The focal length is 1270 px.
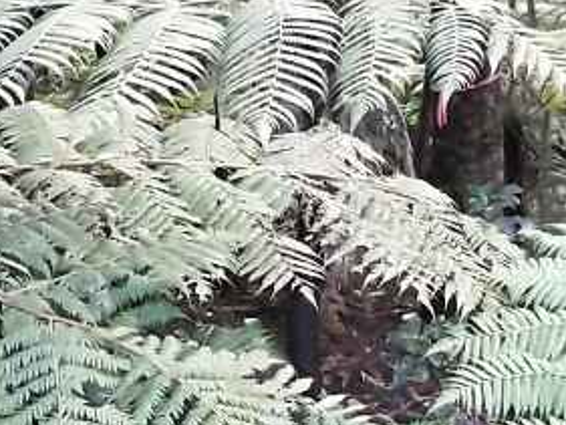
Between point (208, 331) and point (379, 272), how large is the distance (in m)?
0.37

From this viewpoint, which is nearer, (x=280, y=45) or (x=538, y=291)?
(x=280, y=45)

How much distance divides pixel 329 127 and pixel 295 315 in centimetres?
120

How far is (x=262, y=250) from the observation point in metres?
1.60

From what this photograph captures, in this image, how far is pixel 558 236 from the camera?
7.01 feet

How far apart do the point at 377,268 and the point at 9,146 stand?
51 centimetres

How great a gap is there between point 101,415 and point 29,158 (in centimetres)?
40

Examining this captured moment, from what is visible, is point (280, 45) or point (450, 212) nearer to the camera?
point (280, 45)

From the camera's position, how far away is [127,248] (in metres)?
1.53

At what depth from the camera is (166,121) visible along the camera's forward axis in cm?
214

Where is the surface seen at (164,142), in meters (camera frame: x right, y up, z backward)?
(-0.16, 0.10, -1.76)

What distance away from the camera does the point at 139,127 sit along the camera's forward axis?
169 centimetres

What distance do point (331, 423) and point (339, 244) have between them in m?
0.26

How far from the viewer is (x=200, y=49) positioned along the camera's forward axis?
1.58 m

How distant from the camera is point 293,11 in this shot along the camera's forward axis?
1610 mm

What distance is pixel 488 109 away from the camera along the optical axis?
13.2ft

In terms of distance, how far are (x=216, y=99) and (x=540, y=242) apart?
66 centimetres

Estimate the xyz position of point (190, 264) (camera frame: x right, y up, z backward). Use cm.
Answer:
(-11, -6, -150)

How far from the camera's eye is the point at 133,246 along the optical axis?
153 cm

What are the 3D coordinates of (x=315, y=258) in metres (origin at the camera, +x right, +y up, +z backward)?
(0.05, -0.06, -1.76)
